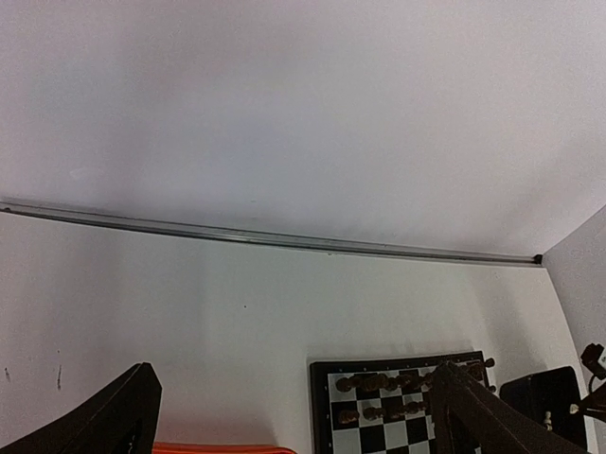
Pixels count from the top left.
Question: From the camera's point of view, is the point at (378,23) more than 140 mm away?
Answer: Yes

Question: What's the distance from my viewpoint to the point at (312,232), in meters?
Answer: Approx. 0.460 m

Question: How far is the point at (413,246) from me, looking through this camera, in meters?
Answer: Approx. 0.531 m

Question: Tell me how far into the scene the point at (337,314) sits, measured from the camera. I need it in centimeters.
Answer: Approx. 39.2 cm

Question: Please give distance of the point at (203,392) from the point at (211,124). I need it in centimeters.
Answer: Approx. 26.7 cm

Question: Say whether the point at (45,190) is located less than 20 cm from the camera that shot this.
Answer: No

